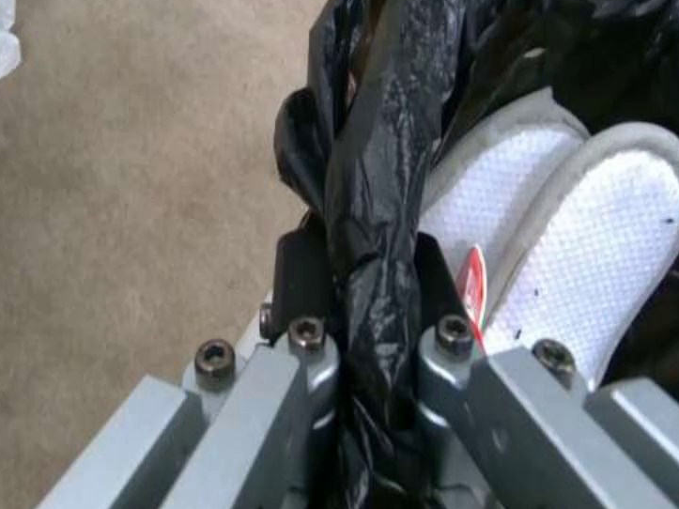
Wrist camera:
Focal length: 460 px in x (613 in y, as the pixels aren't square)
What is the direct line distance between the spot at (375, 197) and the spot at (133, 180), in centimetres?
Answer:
63.8 cm
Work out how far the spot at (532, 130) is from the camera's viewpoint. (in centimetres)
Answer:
19.5 cm
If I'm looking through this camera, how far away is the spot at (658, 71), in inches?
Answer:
7.6 in
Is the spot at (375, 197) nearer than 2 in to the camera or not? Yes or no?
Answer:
No
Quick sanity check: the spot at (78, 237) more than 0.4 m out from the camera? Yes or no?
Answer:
Yes
